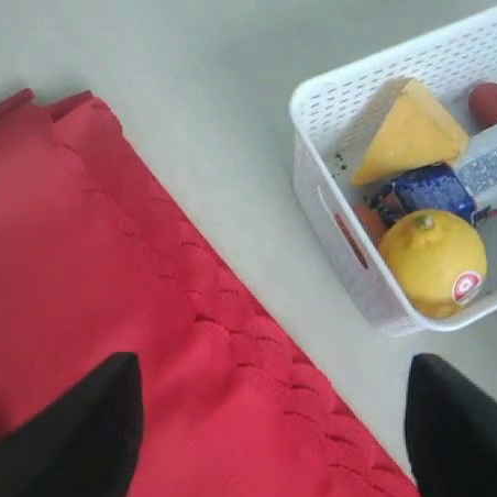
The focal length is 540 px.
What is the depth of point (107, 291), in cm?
32.3
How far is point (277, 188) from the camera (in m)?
0.36
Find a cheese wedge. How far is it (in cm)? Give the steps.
Location: (418, 136)
Edges: (379, 129), (440, 161)
Size in pixels = √((440 - 379)² + (161 - 129)²) = 69 px
Physical size ≈ 3.9 cm
Depth = focal length × physical size / size in pixels = 540 × 3.9 / 69 = 30.5 cm
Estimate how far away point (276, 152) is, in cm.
37.0
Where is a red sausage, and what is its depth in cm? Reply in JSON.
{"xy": [493, 105], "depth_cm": 36.2}
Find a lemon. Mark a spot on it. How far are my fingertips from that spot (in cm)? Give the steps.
Where the fingertips would meet: pixel (280, 393), depth ≈ 12.0 cm
Lemon: pixel (432, 250), depth ≈ 25.1 cm
Forward = object depth - fingertip depth = 25.1 - 12.0 = 13.1 cm
Right of the fingertips ≈ 7.2 cm
Down from the fingertips ≈ -3.0 cm
Distance = √(forward² + right² + down²) = √(13.1² + 7.2² + (-3.0)²) = 15.2 cm
